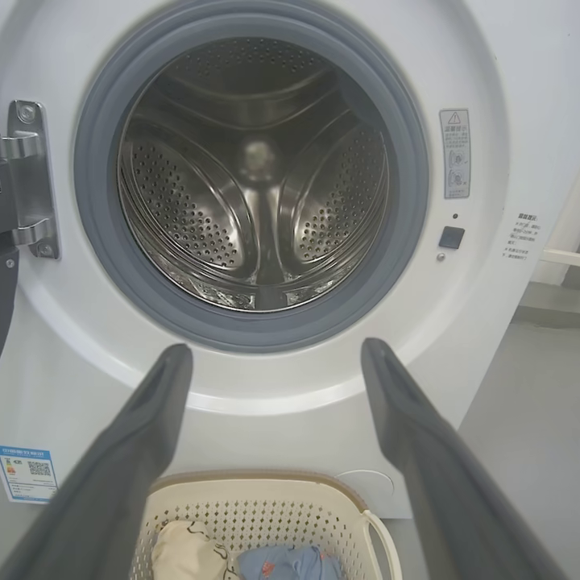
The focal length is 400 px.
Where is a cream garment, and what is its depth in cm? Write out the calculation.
Location: (188, 557)
Endpoints: (152, 550), (225, 550)
Apparent span = 225 - 152 = 73 px
Real span ≈ 8.5 cm
Distance from the camera = focal length · real span / apparent span = 400 · 8.5 / 73 = 46.6 cm
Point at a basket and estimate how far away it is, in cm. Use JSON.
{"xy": [264, 508], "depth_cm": 52.1}
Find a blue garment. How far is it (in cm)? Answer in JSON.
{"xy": [278, 561], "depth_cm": 49.4}
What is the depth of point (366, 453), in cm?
52.3
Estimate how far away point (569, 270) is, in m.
1.592
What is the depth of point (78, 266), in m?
0.394
